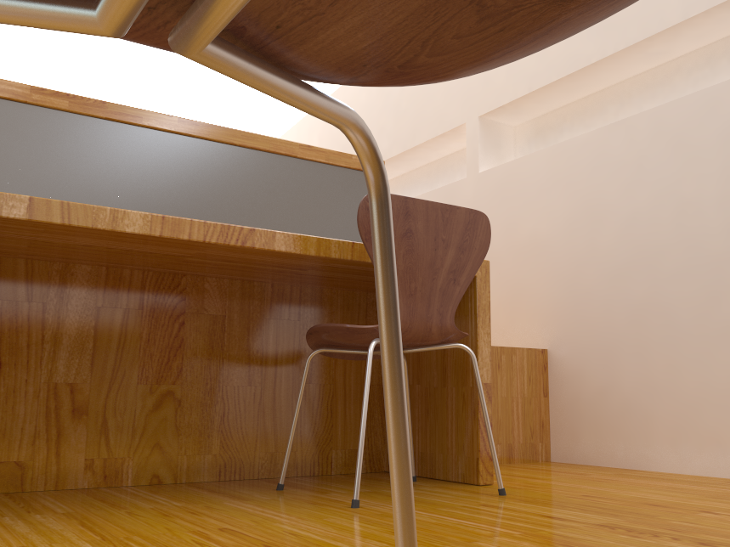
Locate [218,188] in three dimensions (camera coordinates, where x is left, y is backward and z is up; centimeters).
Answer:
(43, -223, 25)

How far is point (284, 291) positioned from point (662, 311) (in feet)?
4.02

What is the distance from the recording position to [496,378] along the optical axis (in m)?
2.69

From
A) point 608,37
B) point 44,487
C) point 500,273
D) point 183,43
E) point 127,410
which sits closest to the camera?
point 183,43

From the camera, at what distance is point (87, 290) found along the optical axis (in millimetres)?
1948

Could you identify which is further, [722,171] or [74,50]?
[74,50]

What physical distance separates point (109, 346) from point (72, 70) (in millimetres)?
5760

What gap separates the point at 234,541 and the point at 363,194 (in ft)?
4.89

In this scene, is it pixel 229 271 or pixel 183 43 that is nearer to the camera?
pixel 183 43

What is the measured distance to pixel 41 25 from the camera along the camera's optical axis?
0.25 m

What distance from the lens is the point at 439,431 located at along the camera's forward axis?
2.13 m

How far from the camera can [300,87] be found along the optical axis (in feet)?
1.06

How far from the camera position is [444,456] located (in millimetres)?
2105

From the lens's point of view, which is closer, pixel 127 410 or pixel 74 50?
pixel 127 410

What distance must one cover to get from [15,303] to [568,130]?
2.26m

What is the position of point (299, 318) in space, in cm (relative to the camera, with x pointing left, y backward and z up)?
(20, -226, -13)

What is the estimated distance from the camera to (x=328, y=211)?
242cm

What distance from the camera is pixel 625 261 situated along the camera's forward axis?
2.57 m

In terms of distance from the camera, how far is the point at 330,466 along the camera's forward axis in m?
2.25

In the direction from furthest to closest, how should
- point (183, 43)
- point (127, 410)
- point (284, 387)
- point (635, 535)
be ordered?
point (284, 387)
point (127, 410)
point (635, 535)
point (183, 43)

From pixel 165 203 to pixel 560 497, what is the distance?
4.28 feet

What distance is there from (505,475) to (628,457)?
51 centimetres

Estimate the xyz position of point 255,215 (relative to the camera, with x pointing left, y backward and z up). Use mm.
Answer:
(330, -2279, 175)
